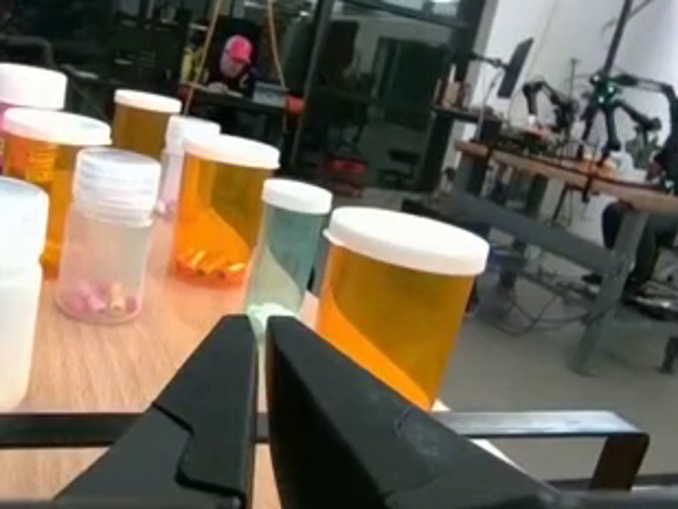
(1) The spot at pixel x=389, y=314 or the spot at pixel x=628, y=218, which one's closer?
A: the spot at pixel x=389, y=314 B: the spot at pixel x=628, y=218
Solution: A
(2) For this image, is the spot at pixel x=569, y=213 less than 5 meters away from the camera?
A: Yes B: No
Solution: A
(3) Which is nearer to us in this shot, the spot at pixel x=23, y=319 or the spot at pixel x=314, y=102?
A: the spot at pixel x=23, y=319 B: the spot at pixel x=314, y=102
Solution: A
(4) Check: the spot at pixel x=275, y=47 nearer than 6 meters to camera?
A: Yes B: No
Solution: A
